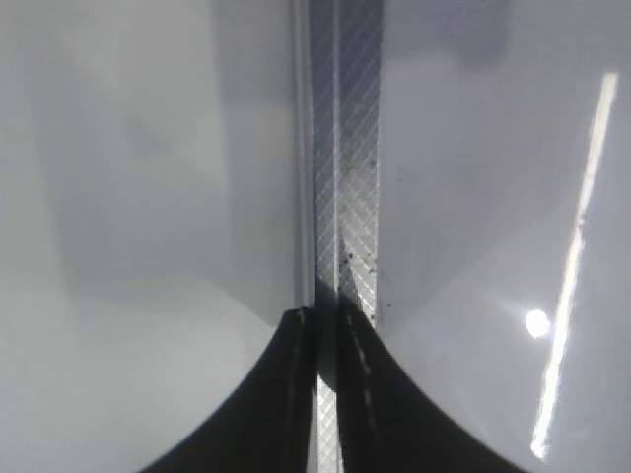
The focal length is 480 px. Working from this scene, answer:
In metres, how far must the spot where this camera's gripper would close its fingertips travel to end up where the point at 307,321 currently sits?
0.015

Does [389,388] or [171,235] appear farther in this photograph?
[171,235]

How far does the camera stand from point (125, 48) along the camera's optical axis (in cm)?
10.4

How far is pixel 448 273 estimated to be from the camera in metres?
0.129

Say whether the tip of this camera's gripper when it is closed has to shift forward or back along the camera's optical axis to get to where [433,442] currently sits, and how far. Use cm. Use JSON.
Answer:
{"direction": "back", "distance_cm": 5.4}

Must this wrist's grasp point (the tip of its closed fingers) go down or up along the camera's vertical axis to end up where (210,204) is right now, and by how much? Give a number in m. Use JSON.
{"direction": "up", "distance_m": 0.035}

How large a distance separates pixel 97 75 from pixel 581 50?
0.373ft

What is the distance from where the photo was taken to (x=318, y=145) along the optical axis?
10.8 cm

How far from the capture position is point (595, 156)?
129mm

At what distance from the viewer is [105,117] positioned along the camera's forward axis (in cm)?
10.7

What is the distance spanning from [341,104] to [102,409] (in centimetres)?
10.1

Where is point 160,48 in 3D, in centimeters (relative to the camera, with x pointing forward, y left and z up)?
(10.5, 3.4, 3.7)

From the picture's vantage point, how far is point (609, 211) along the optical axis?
0.441ft

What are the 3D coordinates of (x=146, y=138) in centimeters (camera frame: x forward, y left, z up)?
(10.8, 3.7, 1.8)

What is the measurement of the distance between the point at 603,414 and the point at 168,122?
0.566 ft

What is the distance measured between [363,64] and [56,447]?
127 mm

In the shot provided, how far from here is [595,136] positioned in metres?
0.128

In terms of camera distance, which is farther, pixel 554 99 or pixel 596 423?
pixel 596 423

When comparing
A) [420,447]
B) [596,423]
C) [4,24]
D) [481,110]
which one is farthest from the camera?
[596,423]

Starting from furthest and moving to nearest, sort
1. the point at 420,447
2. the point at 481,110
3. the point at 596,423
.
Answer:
the point at 596,423
the point at 481,110
the point at 420,447

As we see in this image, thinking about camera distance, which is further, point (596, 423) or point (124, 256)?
point (596, 423)

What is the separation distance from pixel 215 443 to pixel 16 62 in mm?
86

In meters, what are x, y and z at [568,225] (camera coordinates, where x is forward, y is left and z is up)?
(0.133, -0.069, -0.001)

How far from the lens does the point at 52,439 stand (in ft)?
0.430

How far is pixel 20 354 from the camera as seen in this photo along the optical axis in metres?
0.121

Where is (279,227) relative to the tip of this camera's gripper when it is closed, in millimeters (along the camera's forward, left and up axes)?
(1, 11, 30)
